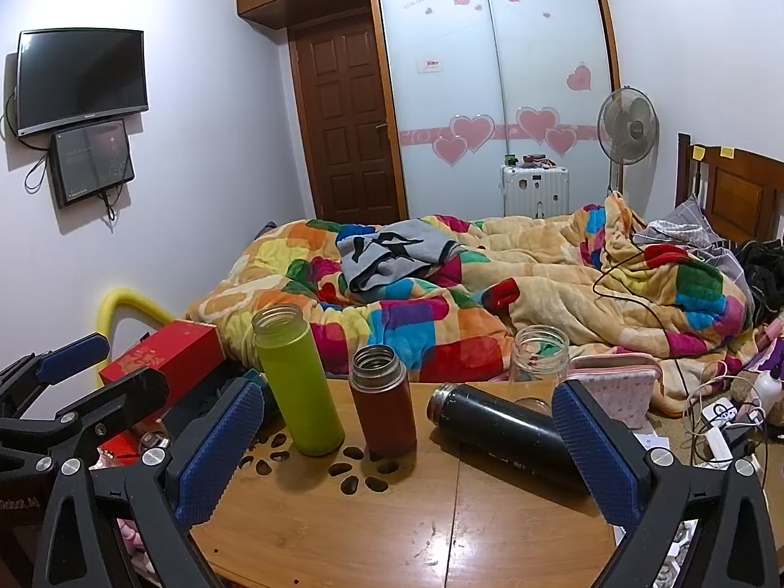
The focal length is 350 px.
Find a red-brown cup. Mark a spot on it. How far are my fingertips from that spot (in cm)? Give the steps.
Where the fingertips would meet: pixel (407, 382), depth: about 12.9 cm
Red-brown cup: pixel (383, 399), depth: about 32.0 cm
Forward = object depth - fingertip depth = 32.0 - 12.9 = 19.1 cm
Right of the fingertips: about -2.1 cm
Down from the fingertips: about 7.1 cm
Straight-line distance = sqrt(forward^2 + right^2 + down^2) = sqrt(19.1^2 + (-2.1)^2 + 7.1^2) = 20.5 cm
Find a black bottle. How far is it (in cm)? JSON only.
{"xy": [501, 432], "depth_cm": 31.3}
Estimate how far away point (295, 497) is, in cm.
31.3
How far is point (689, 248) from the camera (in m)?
0.618
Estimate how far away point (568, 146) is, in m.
1.924
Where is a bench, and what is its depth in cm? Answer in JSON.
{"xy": [355, 547], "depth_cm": 25.6}
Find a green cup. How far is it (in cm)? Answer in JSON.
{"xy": [295, 379], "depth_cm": 32.5}
